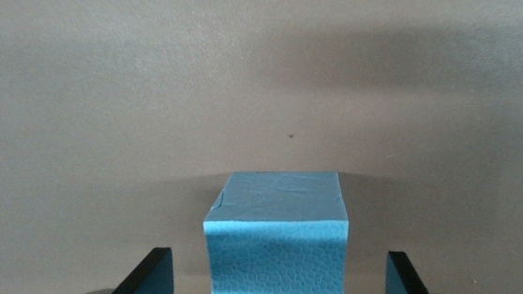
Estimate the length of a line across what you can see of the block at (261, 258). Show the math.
Actual size ≈ 5.4 cm
Edge pixels: (209, 258), (345, 258)
Size in pixels = 345 − 209 = 136 px
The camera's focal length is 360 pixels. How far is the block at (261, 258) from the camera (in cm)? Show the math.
Depth = focal length × actual size ÷ size in pixels = 360 × 5.4 ÷ 136 = 14.3 cm
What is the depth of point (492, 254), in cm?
20.4
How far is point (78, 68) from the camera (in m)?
0.185
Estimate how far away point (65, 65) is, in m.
0.185
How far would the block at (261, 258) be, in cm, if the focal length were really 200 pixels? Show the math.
Depth = focal length × actual size ÷ size in pixels = 200 × 5.4 ÷ 136 = 7.9 cm
